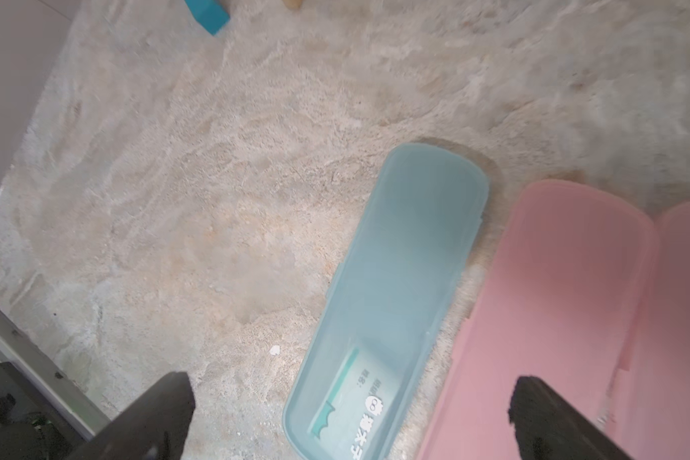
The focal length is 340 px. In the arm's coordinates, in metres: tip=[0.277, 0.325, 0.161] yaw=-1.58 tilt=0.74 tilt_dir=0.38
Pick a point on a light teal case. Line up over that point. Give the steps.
Light teal case: pixel (399, 271)
Where the gripper would land: (424, 322)
Error right in the image ≈ -0.016 m
Error up in the image ≈ 0.032 m
Image right, in the arm's axes = (cos(yaw), sin(yaw)) = (cos(-1.58), sin(-1.58)) = (-0.009, -1.000)
Image up, in the arm's axes = (-sin(yaw), cos(yaw)) = (1.000, -0.009)
Move = error right * image right + error up * image up = -0.016 * (-0.009, -1.000) + 0.032 * (1.000, -0.009) = (0.032, 0.016) m
New position = tip + move = (0.277, 0.325) + (0.032, 0.016) = (0.309, 0.341) m
Length of the move = sqrt(0.032^2 + 0.016^2) = 0.036 m
Lined up already (within 0.02 m)? 0.036 >= 0.02, so no
